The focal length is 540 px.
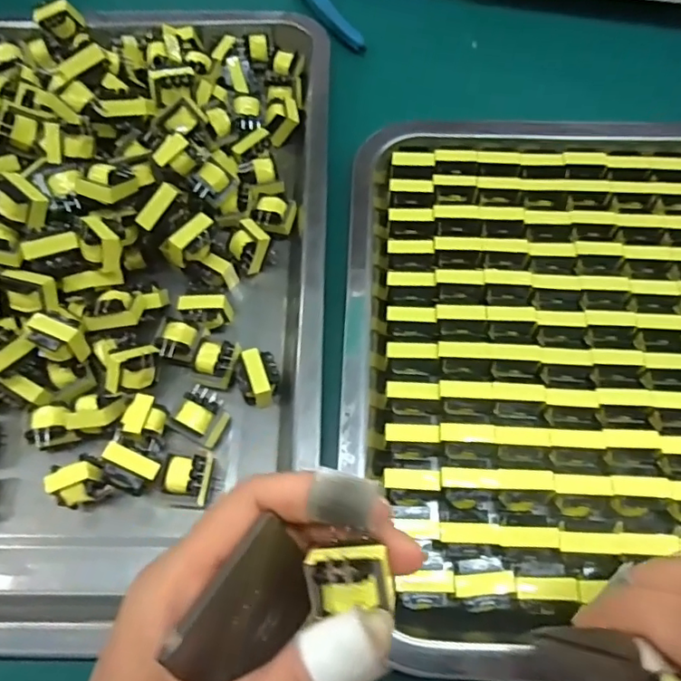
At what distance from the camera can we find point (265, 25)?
14.76 inches

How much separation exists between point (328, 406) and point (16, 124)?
22.1cm

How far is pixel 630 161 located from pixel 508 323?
0.432ft

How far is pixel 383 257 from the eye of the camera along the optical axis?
0.297m

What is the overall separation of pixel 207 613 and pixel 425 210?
0.222m

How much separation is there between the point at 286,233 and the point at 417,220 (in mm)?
75

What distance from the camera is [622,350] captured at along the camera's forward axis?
0.861 ft

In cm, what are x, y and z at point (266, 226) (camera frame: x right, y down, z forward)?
(-4.1, -6.3, 30.0)

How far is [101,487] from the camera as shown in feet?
0.812

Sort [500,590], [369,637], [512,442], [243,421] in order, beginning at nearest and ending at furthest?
[369,637]
[500,590]
[512,442]
[243,421]

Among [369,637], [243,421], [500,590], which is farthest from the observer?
[243,421]

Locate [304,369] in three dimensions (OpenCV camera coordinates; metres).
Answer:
(-0.017, 0.014, 0.265)

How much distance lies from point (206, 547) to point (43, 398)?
150 millimetres

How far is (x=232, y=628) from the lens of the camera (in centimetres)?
16.5

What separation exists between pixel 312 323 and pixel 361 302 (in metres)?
0.028

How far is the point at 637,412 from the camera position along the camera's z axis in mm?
251

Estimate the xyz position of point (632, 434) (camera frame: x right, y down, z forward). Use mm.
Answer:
(131, 42, 244)

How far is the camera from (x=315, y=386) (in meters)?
0.261

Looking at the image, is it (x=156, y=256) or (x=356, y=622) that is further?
(x=156, y=256)

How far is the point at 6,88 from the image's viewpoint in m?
0.316

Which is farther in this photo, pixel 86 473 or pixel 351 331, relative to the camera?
pixel 351 331

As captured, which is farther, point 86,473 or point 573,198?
point 573,198

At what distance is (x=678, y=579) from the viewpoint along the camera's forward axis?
167mm
